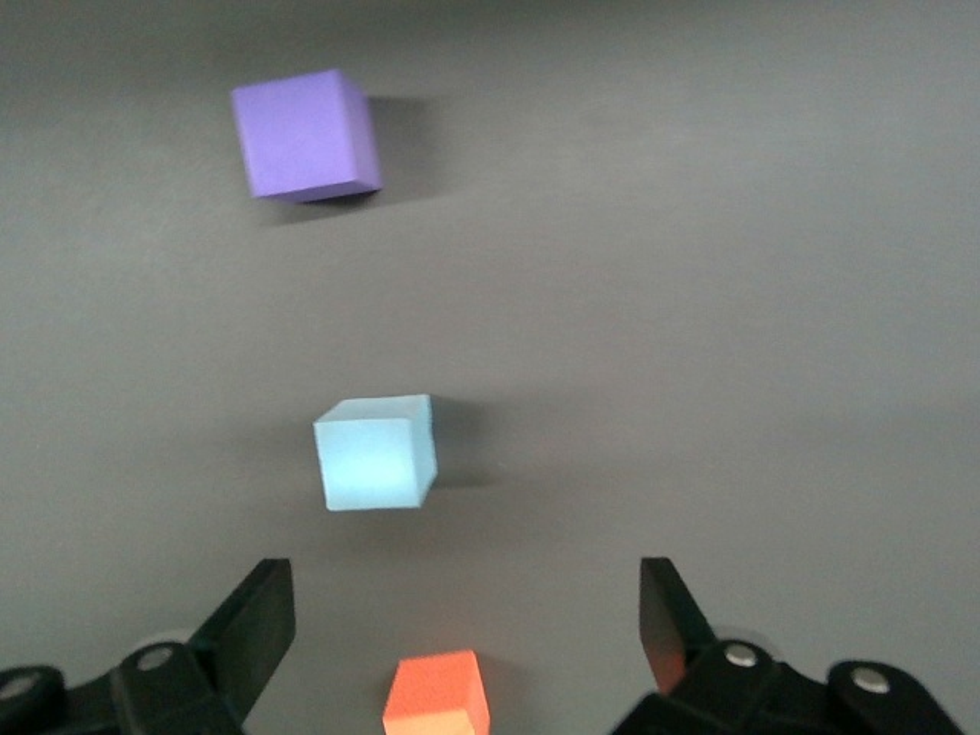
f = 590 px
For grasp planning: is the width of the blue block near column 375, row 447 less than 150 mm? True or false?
True.
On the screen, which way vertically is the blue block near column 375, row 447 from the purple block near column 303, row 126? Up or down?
Down.
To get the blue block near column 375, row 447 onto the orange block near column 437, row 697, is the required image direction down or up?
Down.
